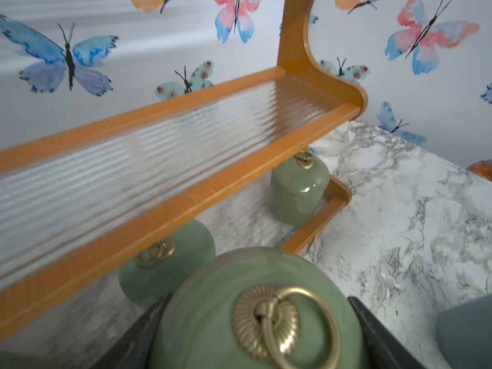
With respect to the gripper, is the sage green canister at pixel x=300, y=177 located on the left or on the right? right
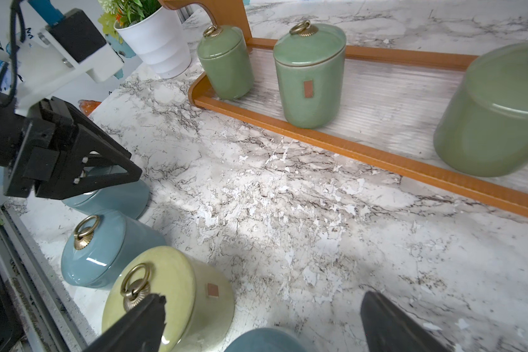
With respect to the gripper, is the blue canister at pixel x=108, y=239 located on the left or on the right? left
